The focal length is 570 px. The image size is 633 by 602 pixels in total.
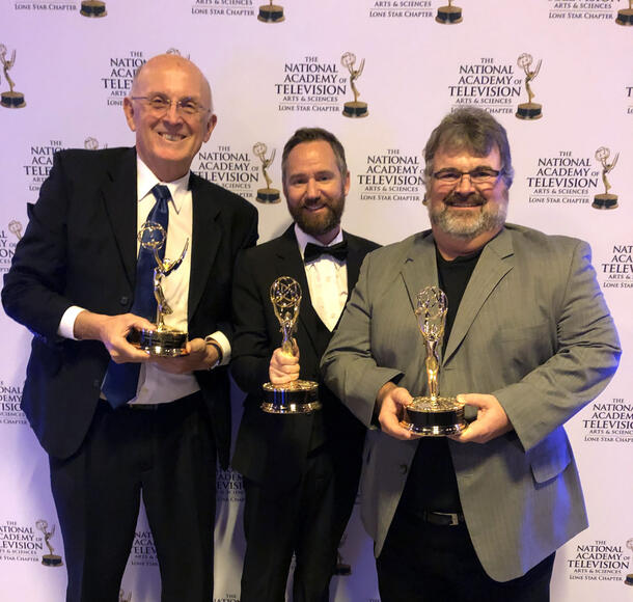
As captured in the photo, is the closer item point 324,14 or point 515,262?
point 515,262

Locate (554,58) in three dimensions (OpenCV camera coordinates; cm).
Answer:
(111, -113, 263)

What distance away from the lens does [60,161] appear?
212cm

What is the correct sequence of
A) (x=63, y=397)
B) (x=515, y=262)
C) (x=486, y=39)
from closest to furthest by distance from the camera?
1. (x=515, y=262)
2. (x=63, y=397)
3. (x=486, y=39)

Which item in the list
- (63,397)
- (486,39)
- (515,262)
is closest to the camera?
(515,262)

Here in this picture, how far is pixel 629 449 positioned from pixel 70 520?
2550 millimetres

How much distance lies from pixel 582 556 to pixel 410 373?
6.03ft

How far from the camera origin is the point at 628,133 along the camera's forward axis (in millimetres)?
2658

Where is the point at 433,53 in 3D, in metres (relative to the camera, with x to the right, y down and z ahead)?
(0.55, -1.16, 2.66)

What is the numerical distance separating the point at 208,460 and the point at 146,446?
26 cm

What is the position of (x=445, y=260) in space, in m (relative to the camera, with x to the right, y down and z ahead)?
(0.42, -0.13, 1.86)

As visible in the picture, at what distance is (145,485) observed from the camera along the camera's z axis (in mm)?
2146

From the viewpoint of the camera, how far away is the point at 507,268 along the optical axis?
173cm

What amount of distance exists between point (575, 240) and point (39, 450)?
269cm

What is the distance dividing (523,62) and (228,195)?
152 cm

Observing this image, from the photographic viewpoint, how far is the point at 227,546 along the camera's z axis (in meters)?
2.83

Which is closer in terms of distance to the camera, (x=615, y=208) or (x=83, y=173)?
(x=83, y=173)

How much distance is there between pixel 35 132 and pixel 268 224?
1.22 metres

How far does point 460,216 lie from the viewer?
5.78 feet

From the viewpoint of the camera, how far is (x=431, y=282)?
179cm

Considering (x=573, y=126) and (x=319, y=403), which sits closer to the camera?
(x=319, y=403)

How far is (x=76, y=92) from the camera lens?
2.74 m

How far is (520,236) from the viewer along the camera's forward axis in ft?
6.01
